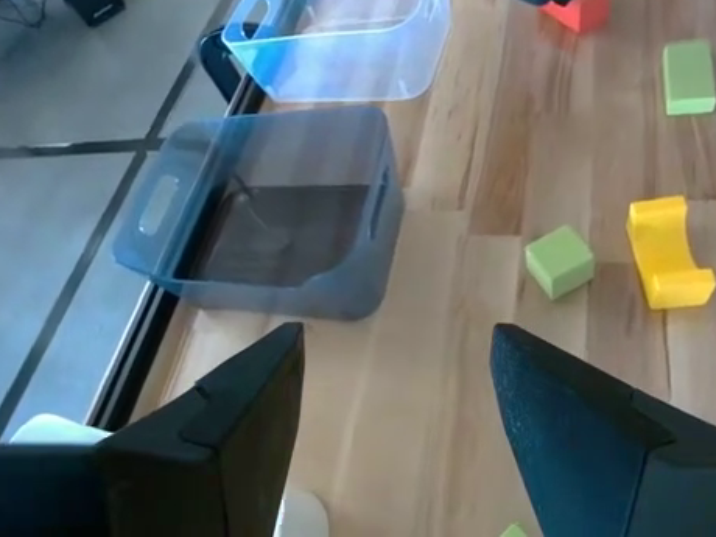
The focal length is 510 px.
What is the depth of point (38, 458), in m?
0.035
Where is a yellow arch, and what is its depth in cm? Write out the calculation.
Pixel: (679, 285)
Endpoints: (654, 200), (686, 306)
Size in pixels = √((686 - 654)² + (306 - 200)²) = 111 px
Real size ≈ 6.6 cm
Depth = focal length × real size / size in pixels = 510 × 6.6 / 111 = 30.3 cm
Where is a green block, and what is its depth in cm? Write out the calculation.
Pixel: (559, 254)
Endpoints: (532, 276), (587, 247)
Size in pixels = √((587 - 532)² + (276 - 247)²) = 62 px
Real size ≈ 3.7 cm
Depth = focal length × real size / size in pixels = 510 × 3.7 / 62 = 30.4 cm
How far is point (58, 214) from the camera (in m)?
2.300
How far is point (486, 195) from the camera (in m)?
0.387
